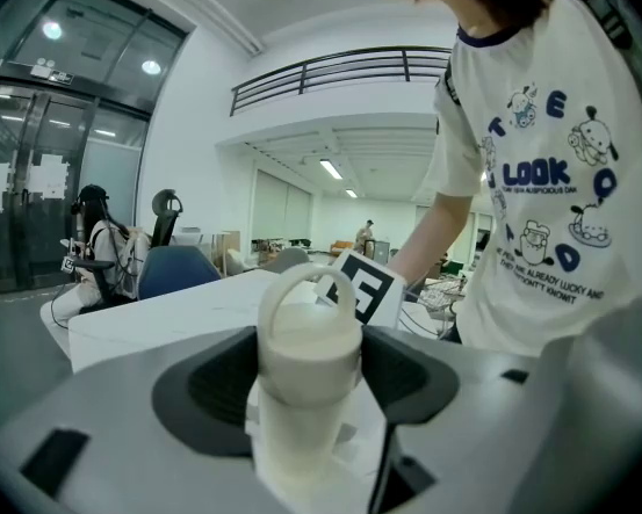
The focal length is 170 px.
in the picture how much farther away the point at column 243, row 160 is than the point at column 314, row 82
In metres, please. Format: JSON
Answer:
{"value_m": 1.23}
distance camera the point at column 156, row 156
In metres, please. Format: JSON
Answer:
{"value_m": 1.63}
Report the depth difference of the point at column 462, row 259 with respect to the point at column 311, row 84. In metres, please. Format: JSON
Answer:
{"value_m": 2.36}
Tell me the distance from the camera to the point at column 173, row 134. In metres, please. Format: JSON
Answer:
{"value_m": 1.74}
